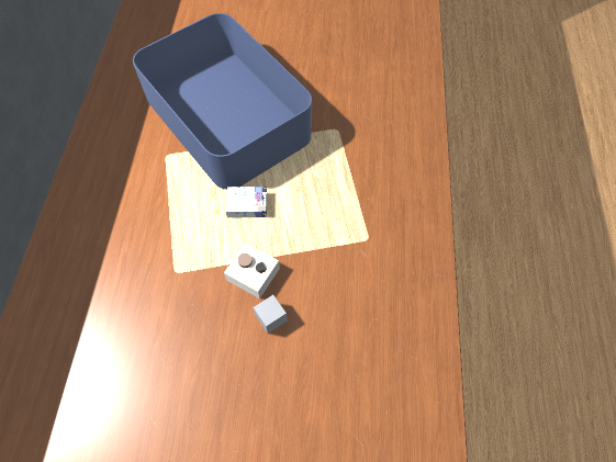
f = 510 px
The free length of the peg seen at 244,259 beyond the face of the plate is 1 cm.
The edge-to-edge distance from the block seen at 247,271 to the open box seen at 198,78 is 15 cm.
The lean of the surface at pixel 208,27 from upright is 0°.
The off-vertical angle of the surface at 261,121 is 90°.
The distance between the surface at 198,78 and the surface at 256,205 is 40 cm.
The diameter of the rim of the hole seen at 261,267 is 2 cm.
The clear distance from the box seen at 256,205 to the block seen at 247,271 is 8 cm.
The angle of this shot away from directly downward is 28°.
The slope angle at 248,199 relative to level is 0°.
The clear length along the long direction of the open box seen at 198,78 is 35 cm.
